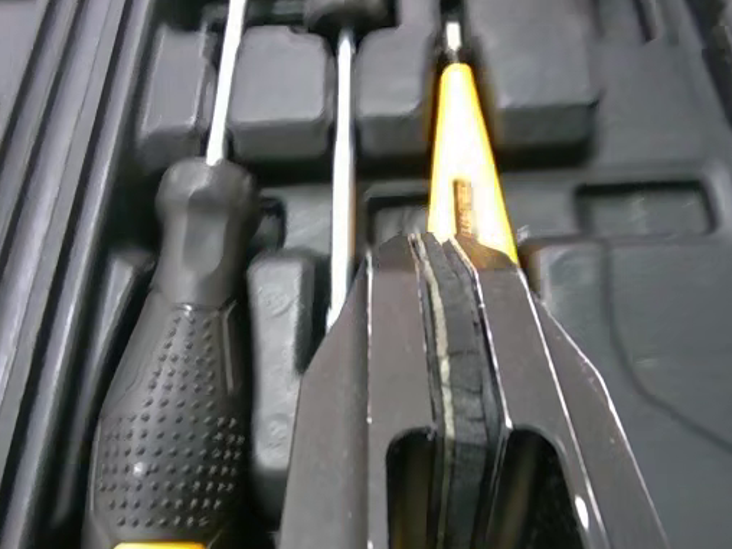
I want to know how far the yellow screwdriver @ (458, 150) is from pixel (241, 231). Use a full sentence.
The actual distance between the yellow screwdriver @ (458, 150) and pixel (241, 231) is close to 1.8 inches.

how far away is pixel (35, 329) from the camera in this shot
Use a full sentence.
Pixel (35, 329) appears at a camera distance of 4.0 inches.

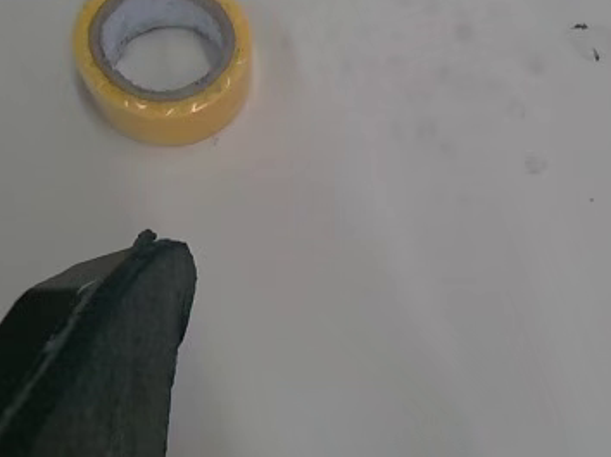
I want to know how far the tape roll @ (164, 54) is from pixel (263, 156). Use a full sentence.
The actual distance between the tape roll @ (164, 54) and pixel (263, 156) is close to 1.6 inches.

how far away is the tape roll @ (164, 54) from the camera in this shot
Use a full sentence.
The tape roll @ (164, 54) appears at a camera distance of 7.7 inches.

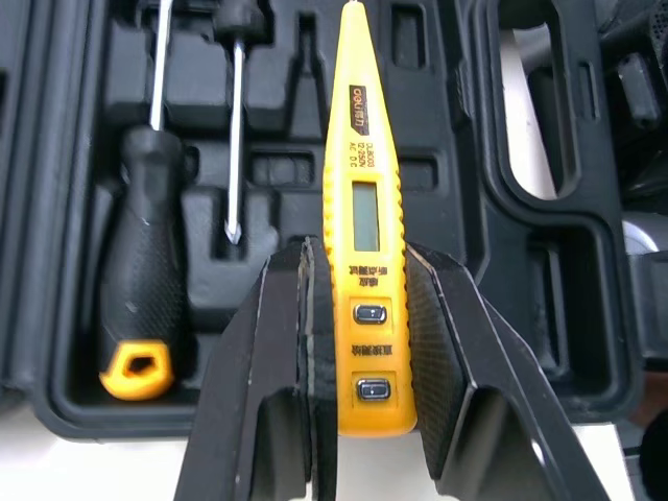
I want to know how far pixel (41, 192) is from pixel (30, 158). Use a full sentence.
The actual distance between pixel (41, 192) and pixel (30, 158) is close to 0.5 inches.

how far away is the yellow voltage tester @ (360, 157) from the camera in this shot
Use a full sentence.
The yellow voltage tester @ (360, 157) appears at a camera distance of 3.9 inches.

